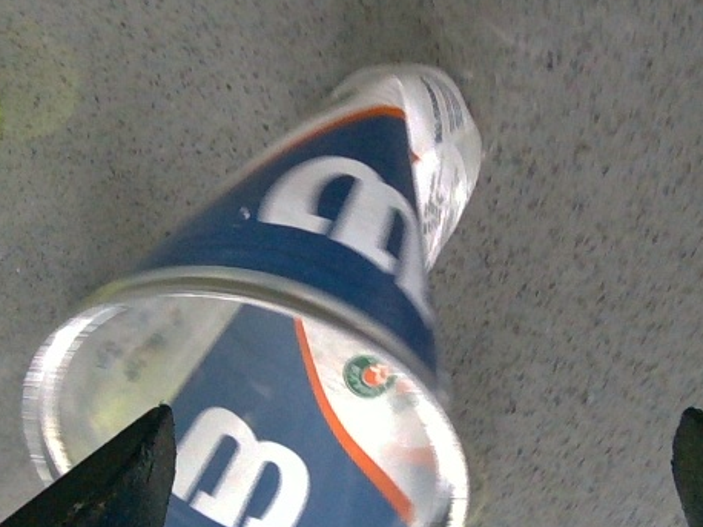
### You're looking through the wrist camera. How would you move to aim straight at the can?
24 mm left and 27 mm up

